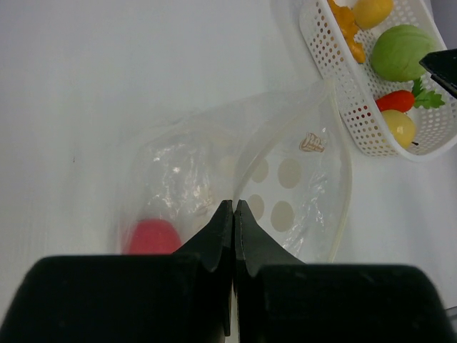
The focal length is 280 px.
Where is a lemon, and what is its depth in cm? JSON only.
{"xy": [400, 124], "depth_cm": 43.3}
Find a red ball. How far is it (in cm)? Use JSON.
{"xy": [154, 236], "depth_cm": 32.3}
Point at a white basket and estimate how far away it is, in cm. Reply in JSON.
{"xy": [359, 86], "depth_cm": 40.3}
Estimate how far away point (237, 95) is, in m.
0.415
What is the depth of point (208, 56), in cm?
40.8
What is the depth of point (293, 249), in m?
0.403
